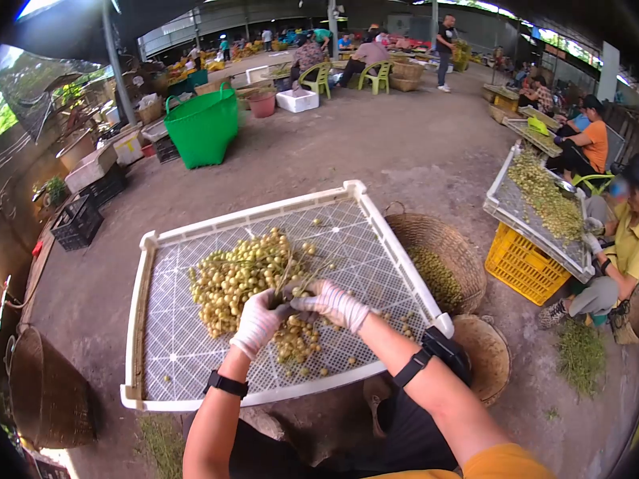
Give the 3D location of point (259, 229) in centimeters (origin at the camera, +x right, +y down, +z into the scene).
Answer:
(-18.8, -3.1, 75.1)

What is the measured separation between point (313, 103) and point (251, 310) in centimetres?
241.1

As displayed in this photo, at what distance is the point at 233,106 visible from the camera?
1526 mm

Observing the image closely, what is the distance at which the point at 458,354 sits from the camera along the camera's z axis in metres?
0.320

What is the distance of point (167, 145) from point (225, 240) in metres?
1.625

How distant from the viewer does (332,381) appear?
1.426ft

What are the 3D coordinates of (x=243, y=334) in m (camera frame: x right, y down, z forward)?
(-0.116, 0.146, 0.344)

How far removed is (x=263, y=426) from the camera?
1.917 feet

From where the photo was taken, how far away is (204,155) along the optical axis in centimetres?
151.8

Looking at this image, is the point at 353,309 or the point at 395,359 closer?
the point at 395,359

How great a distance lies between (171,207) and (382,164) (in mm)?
1390

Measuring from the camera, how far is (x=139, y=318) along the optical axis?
1.708 feet

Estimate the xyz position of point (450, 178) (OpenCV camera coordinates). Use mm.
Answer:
(870, -401, 1433)

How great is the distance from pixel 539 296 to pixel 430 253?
0.613 m

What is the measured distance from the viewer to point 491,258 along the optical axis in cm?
91.8

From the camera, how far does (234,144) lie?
6.054ft

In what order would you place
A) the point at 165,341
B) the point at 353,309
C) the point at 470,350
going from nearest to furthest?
the point at 353,309
the point at 165,341
the point at 470,350

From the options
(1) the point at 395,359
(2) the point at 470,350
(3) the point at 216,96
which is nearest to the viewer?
(1) the point at 395,359

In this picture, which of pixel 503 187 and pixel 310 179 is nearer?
pixel 503 187

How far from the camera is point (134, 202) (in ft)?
4.816

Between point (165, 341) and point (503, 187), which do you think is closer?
point (165, 341)

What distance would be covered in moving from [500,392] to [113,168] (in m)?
2.839

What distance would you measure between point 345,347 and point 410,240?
67.1 centimetres
